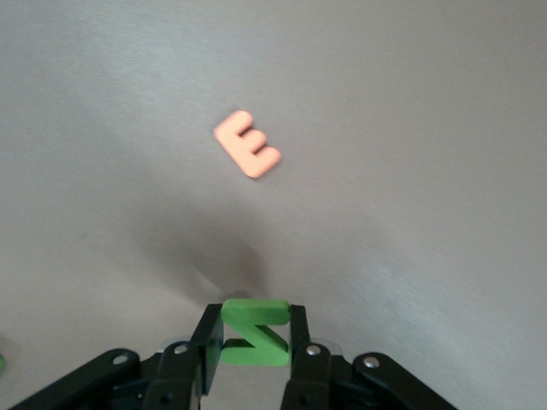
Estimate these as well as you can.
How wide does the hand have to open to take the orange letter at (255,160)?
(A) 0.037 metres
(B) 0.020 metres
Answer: (B)
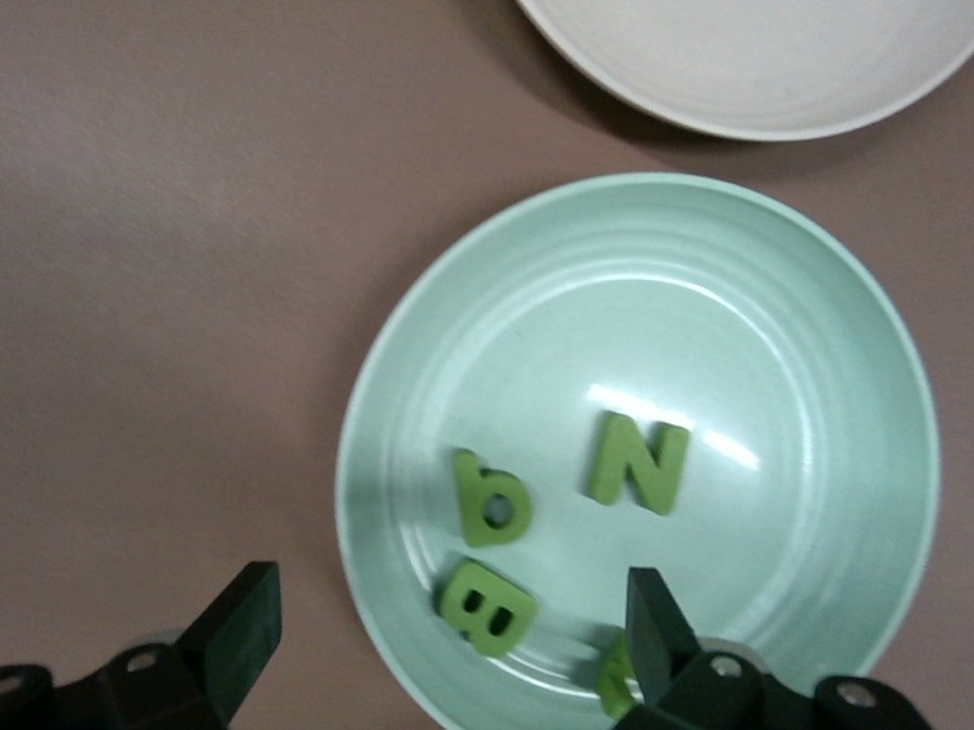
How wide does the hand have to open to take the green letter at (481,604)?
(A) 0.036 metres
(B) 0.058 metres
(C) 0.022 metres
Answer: (C)
